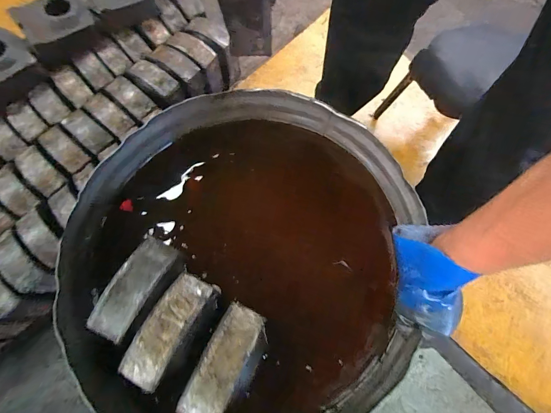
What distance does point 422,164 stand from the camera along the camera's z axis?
997 millimetres

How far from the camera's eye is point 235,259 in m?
0.728

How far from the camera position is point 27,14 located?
79.4 cm

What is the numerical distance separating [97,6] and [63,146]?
0.448m

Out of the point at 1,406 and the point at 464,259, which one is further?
the point at 1,406

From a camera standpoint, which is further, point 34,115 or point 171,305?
point 34,115

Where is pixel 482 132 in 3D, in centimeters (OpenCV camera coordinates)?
(40.8, -14.6, 56.7)

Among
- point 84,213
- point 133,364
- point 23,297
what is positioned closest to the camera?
point 133,364

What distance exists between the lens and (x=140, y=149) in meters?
0.538

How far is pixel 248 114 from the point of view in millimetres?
569

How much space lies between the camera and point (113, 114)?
0.813m

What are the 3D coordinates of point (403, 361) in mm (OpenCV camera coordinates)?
(183, 221, 410)

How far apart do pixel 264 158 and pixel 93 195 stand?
0.409 metres

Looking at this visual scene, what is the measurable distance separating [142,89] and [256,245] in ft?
1.844

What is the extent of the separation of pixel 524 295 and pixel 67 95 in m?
1.463

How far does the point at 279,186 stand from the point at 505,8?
52.08 inches

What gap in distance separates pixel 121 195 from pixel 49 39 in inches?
24.73

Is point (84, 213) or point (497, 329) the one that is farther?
point (497, 329)

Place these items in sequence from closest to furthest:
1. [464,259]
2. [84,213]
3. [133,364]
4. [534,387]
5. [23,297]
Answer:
[464,259], [133,364], [84,213], [23,297], [534,387]

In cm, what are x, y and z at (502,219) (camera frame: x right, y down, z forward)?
(20.4, 1.1, 25.9)

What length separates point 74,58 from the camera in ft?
2.803

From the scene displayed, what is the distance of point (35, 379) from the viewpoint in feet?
2.477

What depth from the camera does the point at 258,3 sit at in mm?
419
